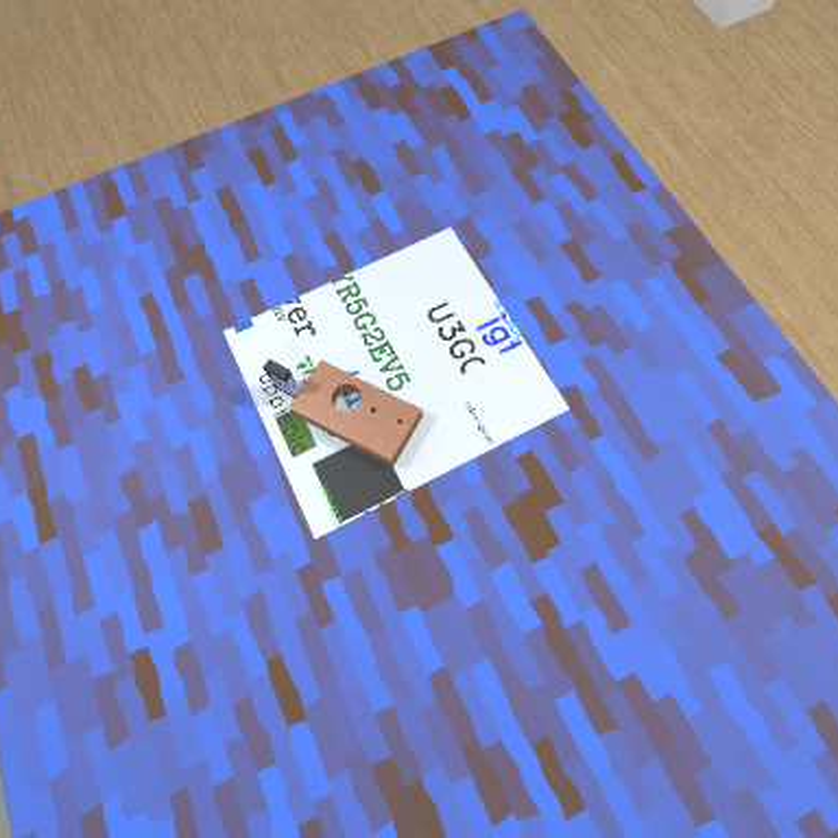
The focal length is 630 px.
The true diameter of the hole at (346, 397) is 3 centimetres.
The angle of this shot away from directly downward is 22°.
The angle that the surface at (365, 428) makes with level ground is 0°.
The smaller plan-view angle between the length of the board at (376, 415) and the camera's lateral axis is 29°.
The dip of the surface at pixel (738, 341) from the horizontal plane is 0°.
